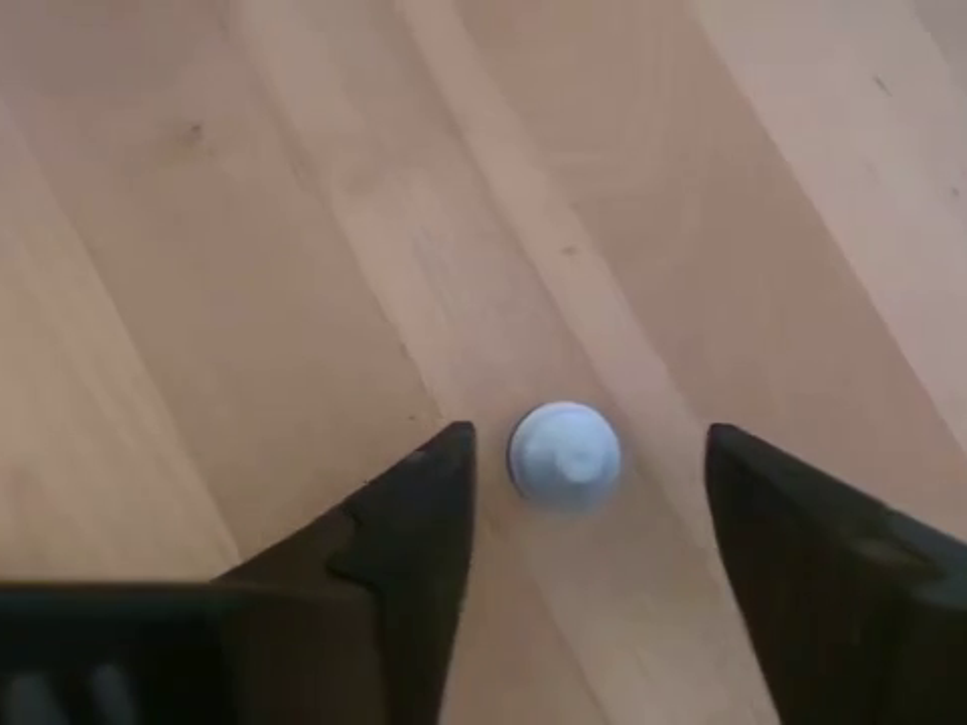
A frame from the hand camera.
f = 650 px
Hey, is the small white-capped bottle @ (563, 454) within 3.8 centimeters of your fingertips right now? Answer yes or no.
Yes

